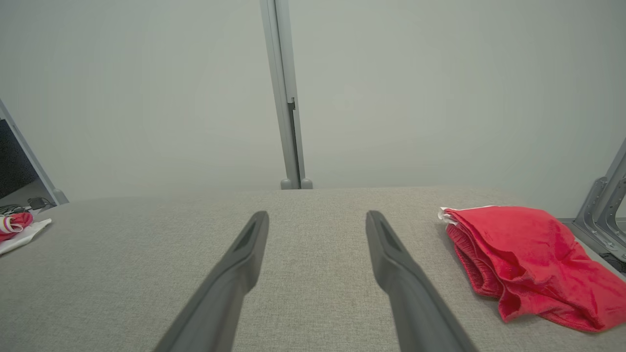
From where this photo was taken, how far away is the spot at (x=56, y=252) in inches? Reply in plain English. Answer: Close to 14.6 inches.
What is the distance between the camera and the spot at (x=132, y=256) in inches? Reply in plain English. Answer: Maybe 13.5 inches.
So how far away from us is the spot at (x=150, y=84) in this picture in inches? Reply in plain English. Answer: About 28.4 inches.
